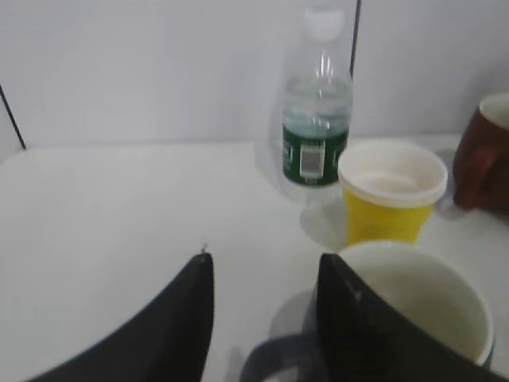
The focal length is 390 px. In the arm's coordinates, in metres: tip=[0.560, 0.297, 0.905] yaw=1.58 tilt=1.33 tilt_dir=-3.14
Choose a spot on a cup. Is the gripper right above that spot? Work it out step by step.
Cup: at (413, 306)
Spot straight below the gripper: below the picture
Error right in the picture ~ 0.087 m
Error up in the picture ~ 0.061 m
Picture right, in the arm's axes = (cos(yaw), sin(yaw)) = (cos(1.58), sin(1.58)) = (-0.009, 1.000)
Picture up, in the arm's axes = (-sin(yaw), cos(yaw)) = (-1.000, -0.009)
Move = error right * picture right + error up * picture up = 0.087 * (-0.009, 1.000) + 0.061 * (-1.000, -0.009) = (-0.062, 0.086) m
New position = tip + move = (0.560, 0.297) + (-0.062, 0.086) = (0.498, 0.383) m
Length of the move = sqrt((-0.062)**2 + 0.086**2) = 0.106 m
Lined up (within 0.02 m)? 0.106 >= 0.02, so no
